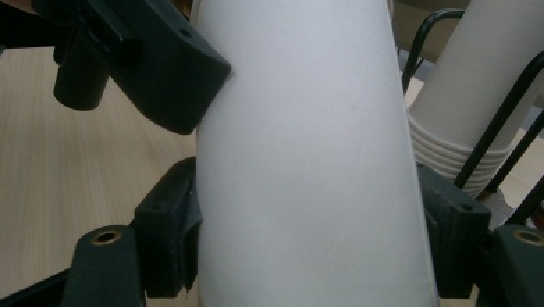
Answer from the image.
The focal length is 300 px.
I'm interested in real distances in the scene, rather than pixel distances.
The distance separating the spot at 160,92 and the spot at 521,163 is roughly 0.362 m.
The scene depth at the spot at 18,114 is 0.277 m.
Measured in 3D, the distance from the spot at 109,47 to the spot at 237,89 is 0.039 m.
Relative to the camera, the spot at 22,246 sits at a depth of 0.172 m.
